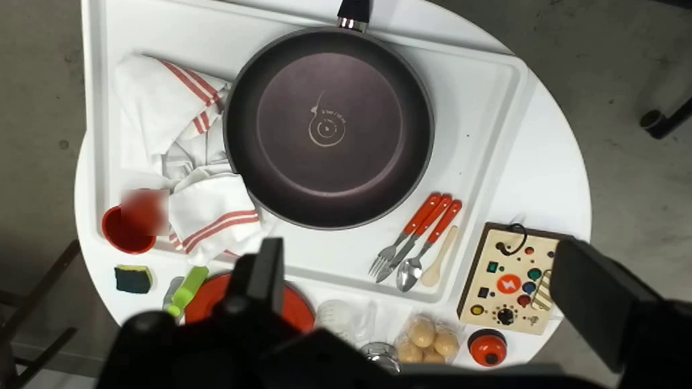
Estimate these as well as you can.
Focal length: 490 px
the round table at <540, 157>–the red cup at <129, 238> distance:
27 inches
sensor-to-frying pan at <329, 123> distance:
31 inches
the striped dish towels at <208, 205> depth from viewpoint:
30 inches
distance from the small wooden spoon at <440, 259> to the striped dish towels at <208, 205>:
16 inches
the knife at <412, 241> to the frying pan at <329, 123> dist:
10 inches
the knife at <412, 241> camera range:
33 inches
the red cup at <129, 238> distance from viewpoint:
32 inches
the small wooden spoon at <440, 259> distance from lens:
34 inches
